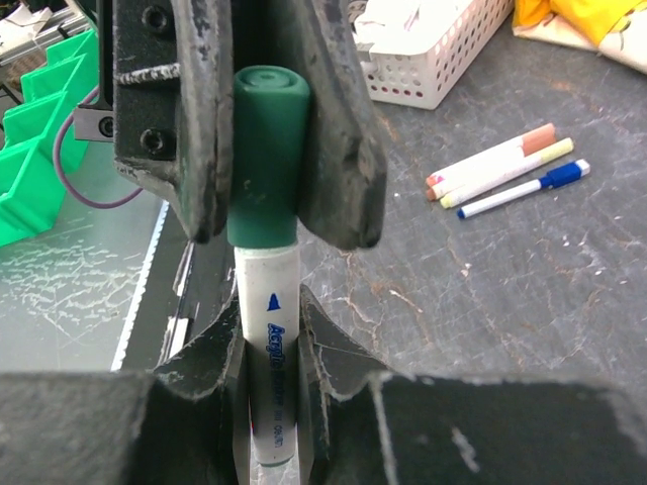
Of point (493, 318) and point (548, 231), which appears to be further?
point (548, 231)

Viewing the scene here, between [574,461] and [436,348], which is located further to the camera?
[436,348]

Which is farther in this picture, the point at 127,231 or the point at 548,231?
the point at 127,231

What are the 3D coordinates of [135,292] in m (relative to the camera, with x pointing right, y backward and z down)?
(-0.210, -0.469, 0.056)

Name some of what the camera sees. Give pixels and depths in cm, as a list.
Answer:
- white slotted plastic basket [430, 61]: 44.4 cm

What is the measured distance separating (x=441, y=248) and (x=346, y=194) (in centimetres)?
33.7

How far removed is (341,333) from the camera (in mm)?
101

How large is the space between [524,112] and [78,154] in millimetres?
650

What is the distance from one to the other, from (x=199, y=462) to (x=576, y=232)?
14.92 inches

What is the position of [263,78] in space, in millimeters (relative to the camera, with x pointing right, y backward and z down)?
(-10, -73, -28)

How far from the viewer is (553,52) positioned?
496mm

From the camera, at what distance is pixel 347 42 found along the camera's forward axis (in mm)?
77

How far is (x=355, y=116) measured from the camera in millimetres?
70

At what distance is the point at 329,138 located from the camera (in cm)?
7.2

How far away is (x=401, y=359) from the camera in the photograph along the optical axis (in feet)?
1.131

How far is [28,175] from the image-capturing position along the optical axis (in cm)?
56.7

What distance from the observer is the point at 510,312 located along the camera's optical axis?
1.123ft

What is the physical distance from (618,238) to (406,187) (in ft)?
0.577
